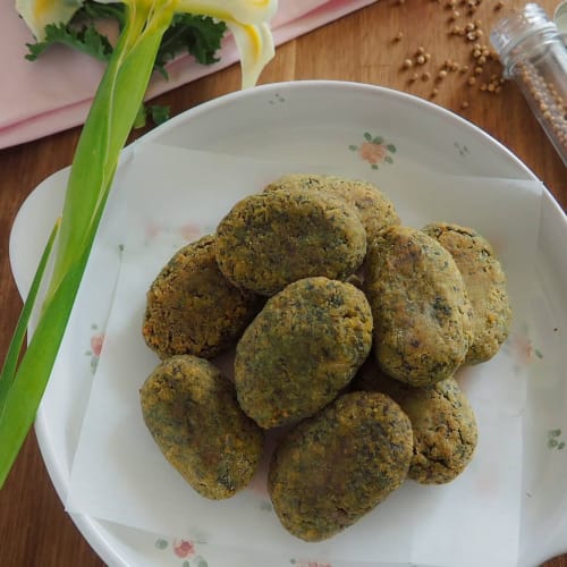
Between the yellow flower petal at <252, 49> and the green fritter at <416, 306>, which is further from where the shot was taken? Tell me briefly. The farther one is the yellow flower petal.
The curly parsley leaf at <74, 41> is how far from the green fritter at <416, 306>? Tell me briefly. Roughly 10.1 in.
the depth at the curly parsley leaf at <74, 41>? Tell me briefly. It's about 23.5 in away.
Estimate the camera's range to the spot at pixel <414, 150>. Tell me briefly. It's about 22.8 in away.
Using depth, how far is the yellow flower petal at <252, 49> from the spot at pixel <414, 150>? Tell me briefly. I'd say 4.1 in.
